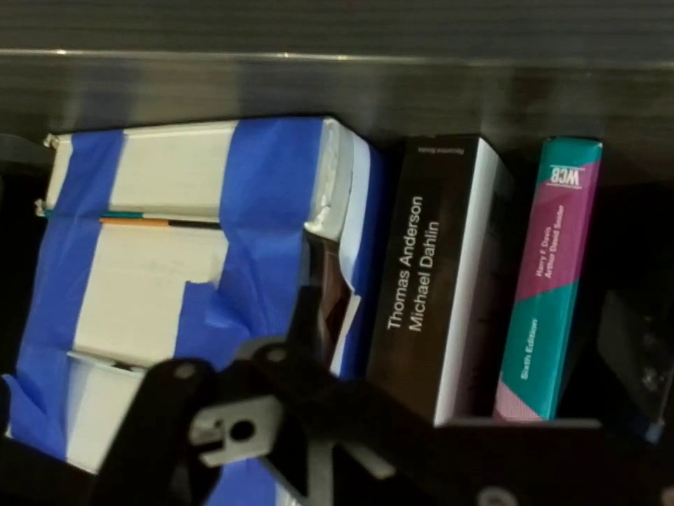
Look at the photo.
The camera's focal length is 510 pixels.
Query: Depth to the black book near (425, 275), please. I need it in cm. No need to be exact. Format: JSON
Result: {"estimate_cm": 22}
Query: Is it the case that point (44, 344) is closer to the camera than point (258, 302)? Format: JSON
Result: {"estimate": false}
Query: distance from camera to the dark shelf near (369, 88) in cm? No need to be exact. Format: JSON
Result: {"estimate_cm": 19}
